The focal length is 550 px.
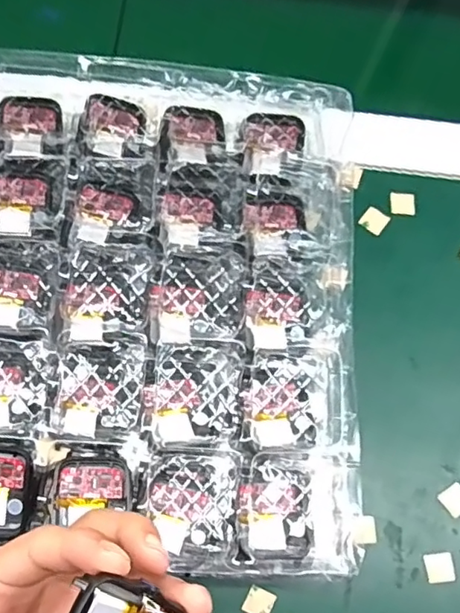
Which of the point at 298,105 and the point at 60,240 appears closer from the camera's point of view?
the point at 60,240

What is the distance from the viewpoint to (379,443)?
1.108 ft

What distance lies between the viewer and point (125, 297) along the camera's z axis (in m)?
0.291

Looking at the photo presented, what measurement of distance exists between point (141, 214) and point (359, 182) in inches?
6.47

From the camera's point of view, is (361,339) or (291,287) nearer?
(291,287)

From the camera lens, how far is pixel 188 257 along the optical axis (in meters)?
0.308

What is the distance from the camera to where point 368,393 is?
35.2cm

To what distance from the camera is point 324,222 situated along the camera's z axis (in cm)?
33.2

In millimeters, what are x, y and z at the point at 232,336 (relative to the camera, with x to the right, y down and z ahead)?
(1, 17, 296)

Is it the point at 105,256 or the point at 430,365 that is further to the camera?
the point at 430,365

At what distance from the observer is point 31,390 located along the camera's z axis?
270 mm

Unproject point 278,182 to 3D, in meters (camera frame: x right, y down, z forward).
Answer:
(0.025, -0.066, 0.340)

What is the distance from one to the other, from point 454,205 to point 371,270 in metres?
0.073

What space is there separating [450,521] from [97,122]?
310mm

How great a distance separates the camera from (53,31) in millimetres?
447

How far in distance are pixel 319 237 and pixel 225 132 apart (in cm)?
8.9

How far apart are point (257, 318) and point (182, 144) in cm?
12.1

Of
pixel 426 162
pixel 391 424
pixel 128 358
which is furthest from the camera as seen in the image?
pixel 426 162

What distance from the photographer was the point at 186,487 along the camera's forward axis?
0.261m

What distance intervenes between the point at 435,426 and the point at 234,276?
0.155 metres

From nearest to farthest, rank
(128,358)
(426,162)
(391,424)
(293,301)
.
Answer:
(128,358)
(293,301)
(391,424)
(426,162)

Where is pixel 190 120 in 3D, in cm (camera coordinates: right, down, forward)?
(-2.6, -10.7, 35.6)

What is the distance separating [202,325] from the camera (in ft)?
0.969
